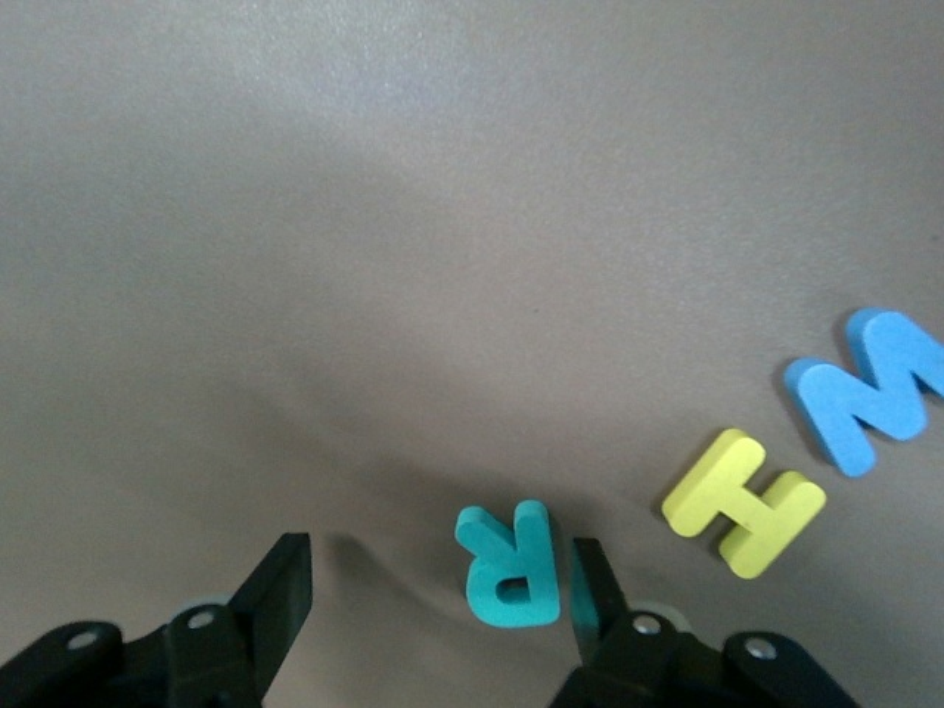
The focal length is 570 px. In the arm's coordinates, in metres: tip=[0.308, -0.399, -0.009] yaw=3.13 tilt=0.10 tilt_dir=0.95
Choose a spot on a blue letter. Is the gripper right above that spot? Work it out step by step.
Blue letter: pixel (893, 353)
Spot straight below the gripper: (441, 575)
Offset right in the image ≈ 0.114 m
Offset up in the image ≈ 0.065 m
Image right, in the arm's axes = (cos(yaw), sin(yaw)) = (cos(3.13), sin(3.13)) = (-1.000, 0.012)
Image up, in the arm's axes = (-sin(yaw), cos(yaw)) = (-0.012, -1.000)
Move = offset right × image right + offset up × image up = 0.114 × (-1.000, 0.012) + 0.065 × (-0.012, -1.000) = (-0.115, -0.064) m
Target = tip + move = (0.308, -0.399) + (-0.115, -0.064) = (0.193, -0.463) m
Distance to move = √((-0.115)² + (-0.064)²) = 0.132 m
Lined up (within 0.02 m)? 0.132 ≥ 0.02, so no
